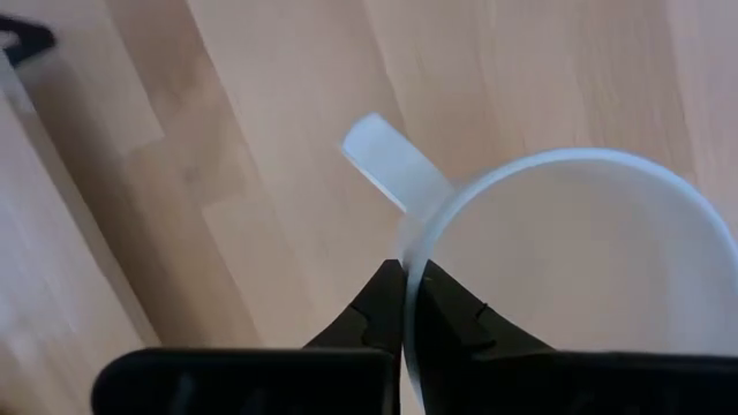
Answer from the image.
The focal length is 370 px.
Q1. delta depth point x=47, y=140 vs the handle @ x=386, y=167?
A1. Roughly 0.097 metres.

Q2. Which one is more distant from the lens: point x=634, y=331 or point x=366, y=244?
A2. Point x=366, y=244.

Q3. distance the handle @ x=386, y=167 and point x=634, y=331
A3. Roughly 0.101 metres.

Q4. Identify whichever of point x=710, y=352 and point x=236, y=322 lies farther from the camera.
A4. Point x=236, y=322.

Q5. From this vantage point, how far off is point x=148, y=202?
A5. Roughly 0.242 metres.

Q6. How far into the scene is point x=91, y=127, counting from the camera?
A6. Roughly 0.233 metres.

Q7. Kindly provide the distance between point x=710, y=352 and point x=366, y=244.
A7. Roughly 0.162 metres.

